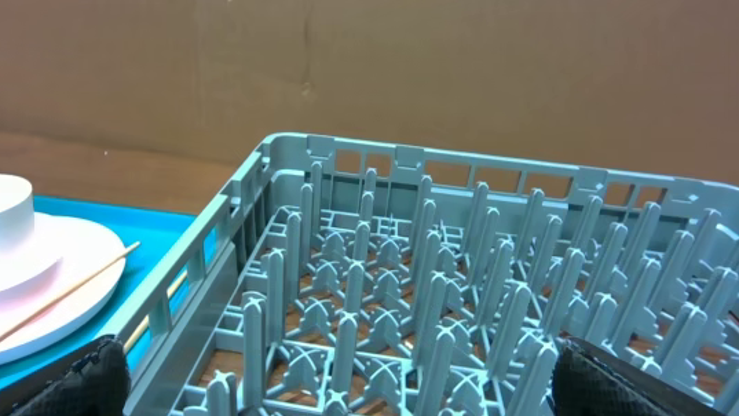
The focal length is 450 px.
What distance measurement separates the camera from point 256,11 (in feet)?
1.780

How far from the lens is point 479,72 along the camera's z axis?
1.789 feet

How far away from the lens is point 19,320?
28.7 cm

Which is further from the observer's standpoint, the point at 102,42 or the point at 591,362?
the point at 102,42

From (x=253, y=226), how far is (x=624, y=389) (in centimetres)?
37.4

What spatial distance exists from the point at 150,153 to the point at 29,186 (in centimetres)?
33.7

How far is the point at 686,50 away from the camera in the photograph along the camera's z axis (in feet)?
1.679

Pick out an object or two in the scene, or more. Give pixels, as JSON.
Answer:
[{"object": "rack", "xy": [454, 323]}]

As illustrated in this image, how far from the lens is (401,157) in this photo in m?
0.473

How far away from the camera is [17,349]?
0.277 meters

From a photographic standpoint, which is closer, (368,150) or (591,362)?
(591,362)

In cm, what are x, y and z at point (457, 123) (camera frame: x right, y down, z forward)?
(11.1, -10.8, 57.5)

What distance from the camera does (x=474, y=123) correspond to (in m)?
0.573

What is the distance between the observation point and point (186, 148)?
63.7cm

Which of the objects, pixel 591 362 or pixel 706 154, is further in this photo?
pixel 706 154

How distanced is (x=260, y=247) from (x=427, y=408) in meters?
0.232

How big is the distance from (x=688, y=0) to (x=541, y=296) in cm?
36.3

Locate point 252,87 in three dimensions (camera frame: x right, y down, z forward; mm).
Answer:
(-157, -162, 585)
